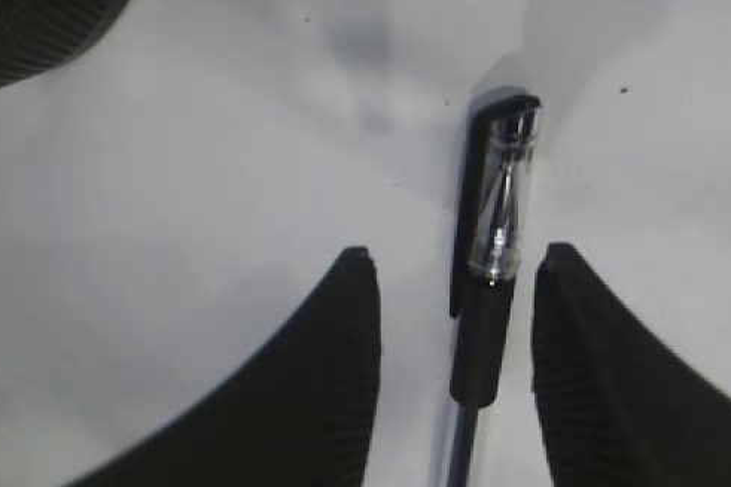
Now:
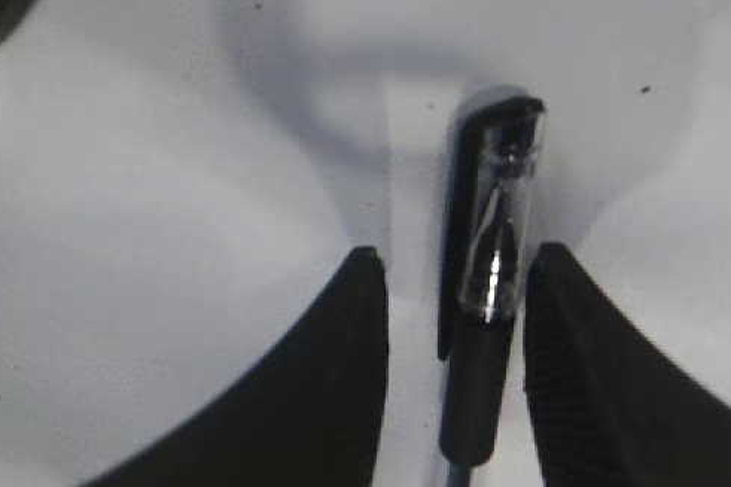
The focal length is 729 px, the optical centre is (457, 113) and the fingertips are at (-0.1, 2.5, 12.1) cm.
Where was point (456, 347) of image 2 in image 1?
[465, 305]
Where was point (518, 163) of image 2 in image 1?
[519, 148]
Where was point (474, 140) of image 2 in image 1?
[483, 130]
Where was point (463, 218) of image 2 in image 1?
[473, 195]
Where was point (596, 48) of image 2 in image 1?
[582, 54]
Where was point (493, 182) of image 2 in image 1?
[498, 165]
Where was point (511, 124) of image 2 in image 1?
[513, 117]
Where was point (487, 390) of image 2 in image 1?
[491, 344]
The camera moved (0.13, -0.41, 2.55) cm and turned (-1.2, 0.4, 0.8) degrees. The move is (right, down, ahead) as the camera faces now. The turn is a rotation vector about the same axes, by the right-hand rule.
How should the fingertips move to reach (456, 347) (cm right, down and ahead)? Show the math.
Match in image 1: (465, 305)
Lens distortion: small
Without the rotation = (465, 305) rotated by (1.2, -0.4, -0.8) degrees = (462, 289)
Disparity in y = 289 − 347 = -58 px
Pixels from centre = 289 − 113 = 176 px
Depth = (focal length × move down − pixels from centre × move ahead) / disparity = (729 × (-0.41) − 176 × 2.55) / (-58) = (-298.89 − 448.8) / (-58) = -747.69 / (-58) = 12.9 cm
Right of the camera = (x − centre x) × depth / focal length = (456 − 457) × 12.9 / 729 = 0.0 cm
Down from the camera = (y − centre y) × depth / focal length = (347 − 113) × 12.9 / 729 = 4.1 cm
Offset = (right, down, depth) − fingertips = (0.0, 4.1, 12.9) − (-0.1, 2.5, 12.1) = (0.1, 1.6, 0.8) cm
Between the fingers? maybe
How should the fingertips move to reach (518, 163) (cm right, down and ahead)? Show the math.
Match in image 1: (519, 148)
Lens distortion: small
Without the rotation = (519, 148) rotated by (1.2, -0.4, -0.8) degrees = (514, 132)
Disparity in y = 132 − 163 = -31 px
Pixels from centre = 132 − 113 = 19 px
Depth = (focal length × move down − pixels from centre × move ahead) / disparity = (729 × (-0.41) − 19 × 2.55) / (-31) = (-298.89 − 48.45) / (-31) = -347.34 / (-31) = 11.2 cm
Right of the camera = (x − centre x) × depth / focal length = (518 − 457) × 11.2 / 729 = 0.9 cm
Down from the camera = (y − centre y) × depth / focal length = (163 − 113) × 11.2 / 729 = 0.8 cm
Offset = (right, down, depth) − fingertips = (0.9, 0.8, 11.2) − (-0.1, 2.5, 12.1) = (1.0, -1.7, -0.9) cm
Between the fingers? no
